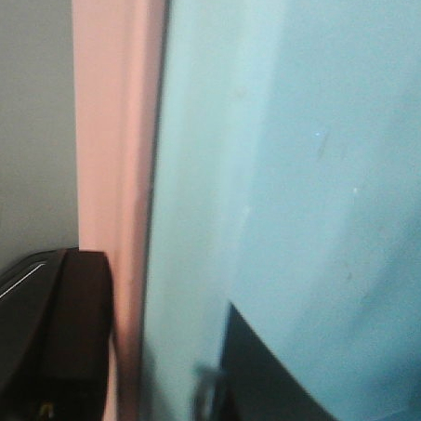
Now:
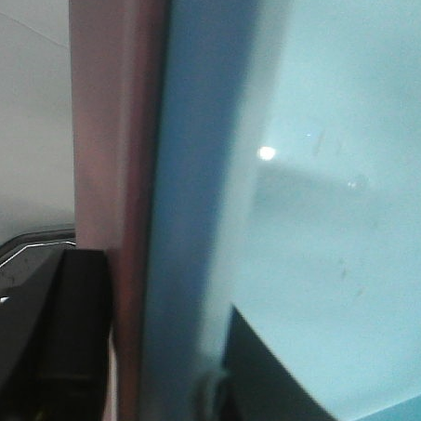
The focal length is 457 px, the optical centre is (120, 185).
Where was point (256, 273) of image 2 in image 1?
[257, 271]
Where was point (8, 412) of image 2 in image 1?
on the gripper
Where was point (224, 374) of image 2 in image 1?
on the gripper
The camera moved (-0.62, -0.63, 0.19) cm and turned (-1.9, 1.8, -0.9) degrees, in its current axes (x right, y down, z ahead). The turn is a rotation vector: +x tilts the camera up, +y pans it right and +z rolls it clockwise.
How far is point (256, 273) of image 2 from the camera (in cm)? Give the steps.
Match in image 1: (257, 271)
Lens distortion: small
Corrected for the turn = (257, 271) rotated by (1.9, -1.8, 0.9) degrees = (240, 257)
Disparity in x = 240 - 256 = -16 px
Pixels from centre = 240 - 120 = 120 px
Depth = (focal length * move right - pixels from centre * move ahead) / disparity = (457 * (-0.62) - 120 * 0.19) / (-16) = (-283.34 - 22.8) / (-16) = -306.14 / (-16) = 19.1 cm
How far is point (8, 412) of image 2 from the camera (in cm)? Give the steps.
Match in image 1: it moves with the camera, so can't triangulate
Depth ≈ 6.0 cm
